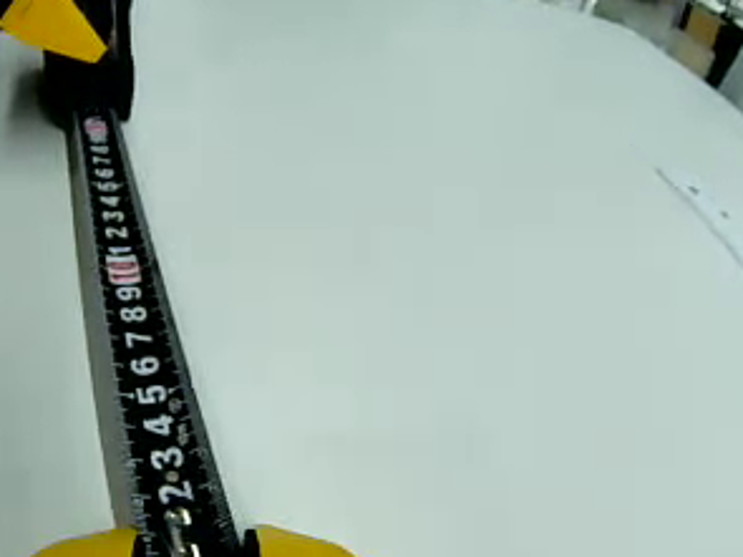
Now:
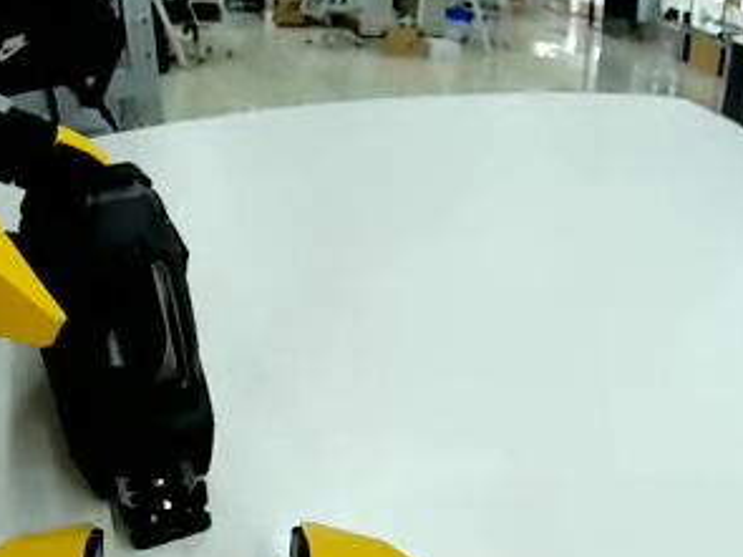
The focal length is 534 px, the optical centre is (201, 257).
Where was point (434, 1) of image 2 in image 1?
out of view
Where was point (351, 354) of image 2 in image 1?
[239, 90]
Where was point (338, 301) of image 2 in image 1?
[240, 67]
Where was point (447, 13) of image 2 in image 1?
out of view
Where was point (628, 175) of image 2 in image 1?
[523, 48]
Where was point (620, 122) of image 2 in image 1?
[542, 20]
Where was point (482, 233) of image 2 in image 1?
[366, 50]
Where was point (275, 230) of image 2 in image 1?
[207, 31]
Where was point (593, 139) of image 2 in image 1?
[505, 23]
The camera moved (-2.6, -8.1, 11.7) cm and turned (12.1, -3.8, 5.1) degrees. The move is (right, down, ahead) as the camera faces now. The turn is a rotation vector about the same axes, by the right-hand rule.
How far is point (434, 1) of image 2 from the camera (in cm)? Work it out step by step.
Match in image 1: out of view, so can't triangulate
Depth ≈ 400.7 cm
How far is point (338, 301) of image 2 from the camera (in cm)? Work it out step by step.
Match in image 1: (240, 67)
Lens distortion: too large to triangulate
Depth ≈ 26.1 cm
